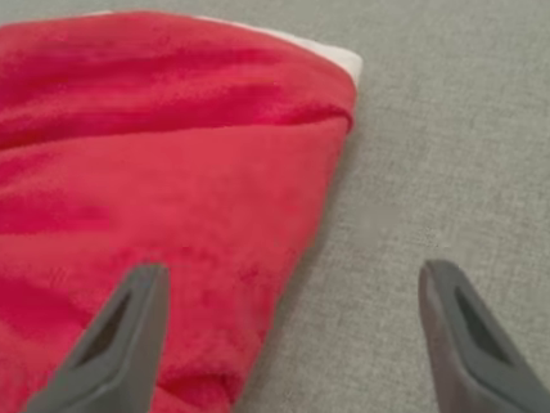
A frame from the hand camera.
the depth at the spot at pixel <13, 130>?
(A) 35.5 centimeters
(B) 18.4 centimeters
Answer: (B) 18.4 centimeters
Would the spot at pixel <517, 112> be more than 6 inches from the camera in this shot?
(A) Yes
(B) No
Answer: (A) Yes
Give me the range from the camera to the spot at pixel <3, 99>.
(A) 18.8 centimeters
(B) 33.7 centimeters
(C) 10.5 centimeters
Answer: (A) 18.8 centimeters
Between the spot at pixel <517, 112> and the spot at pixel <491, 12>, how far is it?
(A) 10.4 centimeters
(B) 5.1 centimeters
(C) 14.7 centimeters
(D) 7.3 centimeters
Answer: (D) 7.3 centimeters
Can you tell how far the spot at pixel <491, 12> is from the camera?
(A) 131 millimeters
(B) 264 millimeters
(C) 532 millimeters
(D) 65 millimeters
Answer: (B) 264 millimeters
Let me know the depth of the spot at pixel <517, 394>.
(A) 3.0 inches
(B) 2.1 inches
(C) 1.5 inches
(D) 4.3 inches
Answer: (A) 3.0 inches
